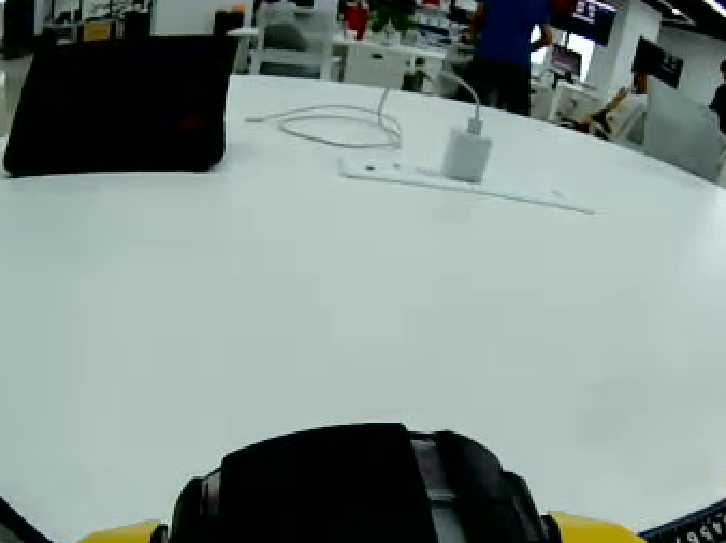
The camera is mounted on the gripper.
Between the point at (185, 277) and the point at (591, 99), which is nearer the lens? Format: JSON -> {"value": "point at (185, 277)"}
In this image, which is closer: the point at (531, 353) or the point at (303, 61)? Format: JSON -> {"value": "point at (531, 353)"}
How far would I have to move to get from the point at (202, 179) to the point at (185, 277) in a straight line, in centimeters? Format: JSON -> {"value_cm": 15.3}
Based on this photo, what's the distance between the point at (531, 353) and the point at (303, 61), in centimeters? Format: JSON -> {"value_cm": 292.3}
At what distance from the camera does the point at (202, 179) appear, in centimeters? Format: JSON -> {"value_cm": 37.6}
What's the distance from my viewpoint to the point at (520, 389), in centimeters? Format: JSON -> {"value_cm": 21.7}
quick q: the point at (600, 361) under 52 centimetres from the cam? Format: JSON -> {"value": true}
